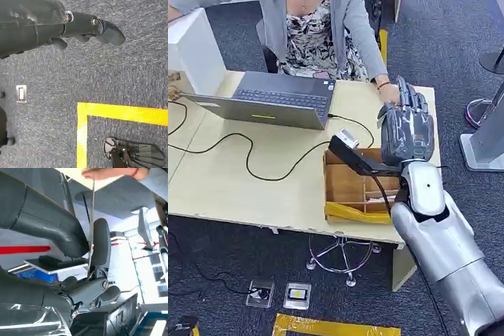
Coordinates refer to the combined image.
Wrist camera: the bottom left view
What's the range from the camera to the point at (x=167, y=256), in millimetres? The point at (x=167, y=256) appears at a camera distance of 1732 millimetres.
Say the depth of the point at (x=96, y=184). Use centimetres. The z-distance from the camera to the point at (x=96, y=184) is 60.1 centimetres.
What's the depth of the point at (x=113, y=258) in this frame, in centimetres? The range from the camera to the point at (x=113, y=258) is 584.7 centimetres.
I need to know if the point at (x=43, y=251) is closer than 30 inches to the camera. No.
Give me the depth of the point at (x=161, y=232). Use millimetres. Relative to the camera, the point at (x=161, y=232) sits at a depth of 1813 millimetres.
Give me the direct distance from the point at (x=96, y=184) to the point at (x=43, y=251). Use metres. The point at (x=96, y=184) and the point at (x=43, y=251) sit about 0.733 metres from each other.
